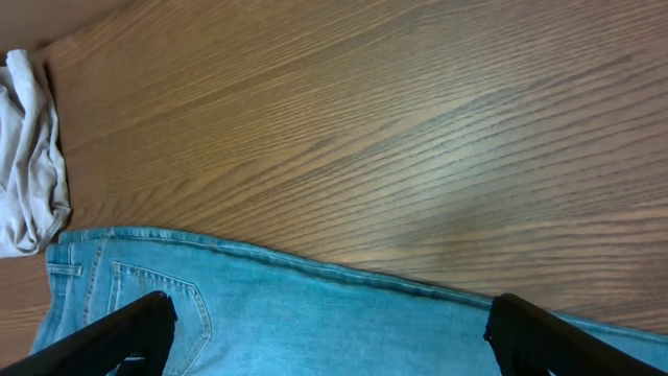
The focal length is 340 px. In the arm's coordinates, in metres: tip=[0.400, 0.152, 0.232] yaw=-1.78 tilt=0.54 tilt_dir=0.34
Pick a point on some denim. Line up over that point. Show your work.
Denim: pixel (286, 314)
Going straight down, the gripper lands at: (408, 230)
Offset right in the picture ≈ -0.125 m
Offset up in the picture ≈ -0.093 m
Picture right, in the arm's axes = (cos(yaw), sin(yaw)) = (cos(-1.78), sin(-1.78)) = (-0.208, -0.978)
Picture up, in the arm's axes = (-sin(yaw), cos(yaw)) = (0.978, -0.208)
Move = offset right × picture right + offset up × picture up = -0.125 × (-0.208, -0.978) + (-0.093) × (0.978, -0.208) = (-0.065, 0.142) m
Goal = tip + move = (0.400, 0.152) + (-0.065, 0.142) = (0.335, 0.294) m
Distance to move = √((-0.065)² + 0.142²) = 0.156 m
Lined up already (within 0.02 m)? 0.156 ≥ 0.02, so no
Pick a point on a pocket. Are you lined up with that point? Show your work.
Pocket: pixel (136, 281)
Going straight down, the gripper lands at: (408, 230)
Offset right in the picture ≈ -0.320 m
Offset up in the picture ≈ -0.072 m
Picture right, in the arm's axes = (cos(yaw), sin(yaw)) = (cos(-1.78), sin(-1.78)) = (-0.208, -0.978)
Picture up, in the arm's axes = (-sin(yaw), cos(yaw)) = (0.978, -0.208)
Move = offset right × picture right + offset up × picture up = -0.320 × (-0.208, -0.978) + (-0.072) × (0.978, -0.208) = (-0.004, 0.328) m
Goal = tip + move = (0.400, 0.152) + (-0.004, 0.328) = (0.396, 0.480) m
Distance to move = √((-0.004)² + 0.328²) = 0.328 m
Lined up (within 0.02 m)? 0.328 ≥ 0.02, so no
